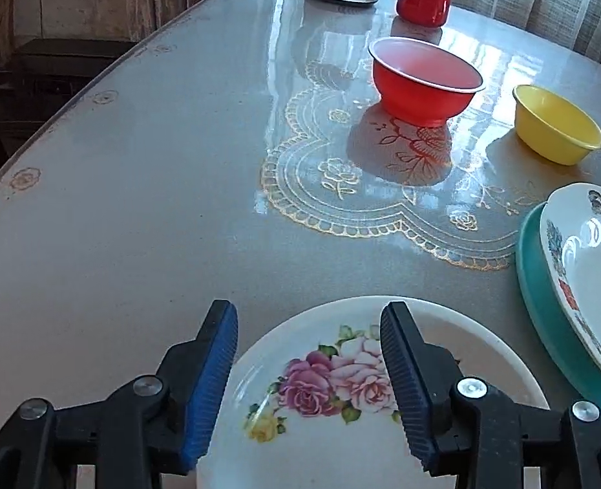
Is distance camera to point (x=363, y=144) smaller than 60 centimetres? yes
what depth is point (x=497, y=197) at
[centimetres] 28.8 centimetres
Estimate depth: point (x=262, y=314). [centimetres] 20.1 centimetres
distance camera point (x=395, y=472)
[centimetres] 14.9 centimetres
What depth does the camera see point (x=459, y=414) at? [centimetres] 7.1 centimetres
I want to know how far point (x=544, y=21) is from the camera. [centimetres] 89.1 centimetres
